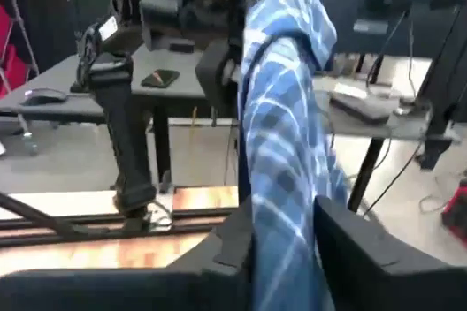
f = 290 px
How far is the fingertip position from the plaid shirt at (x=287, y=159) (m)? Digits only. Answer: 0.026
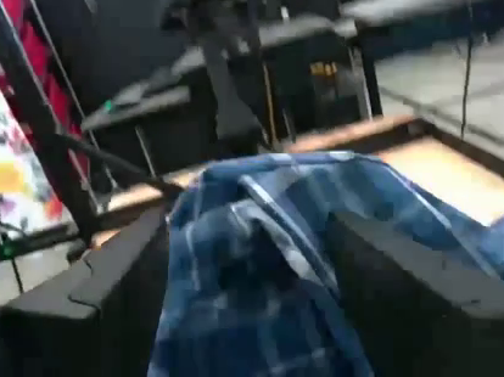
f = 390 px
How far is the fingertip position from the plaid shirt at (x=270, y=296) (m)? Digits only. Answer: 0.020
